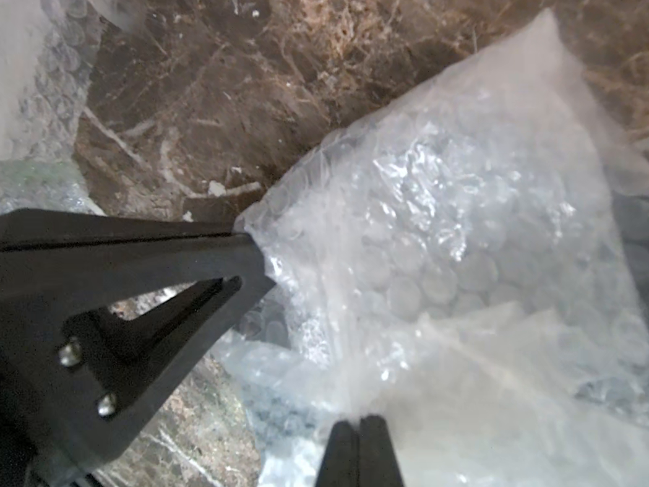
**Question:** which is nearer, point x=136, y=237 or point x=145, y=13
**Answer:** Point x=136, y=237.

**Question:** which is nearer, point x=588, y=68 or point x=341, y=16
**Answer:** Point x=588, y=68.

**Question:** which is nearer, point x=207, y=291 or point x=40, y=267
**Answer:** Point x=40, y=267.

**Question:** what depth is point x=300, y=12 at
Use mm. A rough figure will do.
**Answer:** 145 millimetres.

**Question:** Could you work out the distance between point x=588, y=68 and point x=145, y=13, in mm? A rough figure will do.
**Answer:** 174 millimetres.

